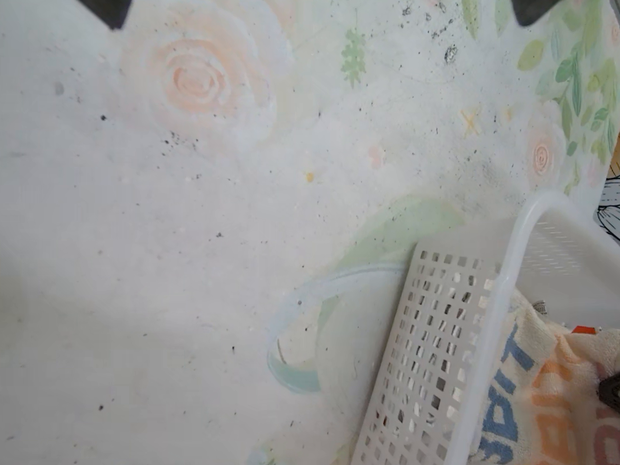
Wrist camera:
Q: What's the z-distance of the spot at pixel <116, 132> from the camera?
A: Roughly 0.188 m.
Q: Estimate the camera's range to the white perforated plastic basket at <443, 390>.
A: It's 0.223 m away.
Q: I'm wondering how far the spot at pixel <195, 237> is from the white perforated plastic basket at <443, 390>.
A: Estimated: 0.165 m.
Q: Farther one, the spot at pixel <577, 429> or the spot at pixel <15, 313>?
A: My answer is the spot at pixel <577, 429>.
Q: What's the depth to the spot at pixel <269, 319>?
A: 0.248 m from the camera.
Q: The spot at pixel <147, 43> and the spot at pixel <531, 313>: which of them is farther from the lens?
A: Probably the spot at pixel <531, 313>.
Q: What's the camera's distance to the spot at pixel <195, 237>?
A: Estimated at 0.215 m.
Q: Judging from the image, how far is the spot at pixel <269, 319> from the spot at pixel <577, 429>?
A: Just about 0.272 m.
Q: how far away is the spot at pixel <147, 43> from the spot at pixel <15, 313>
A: About 0.132 m.
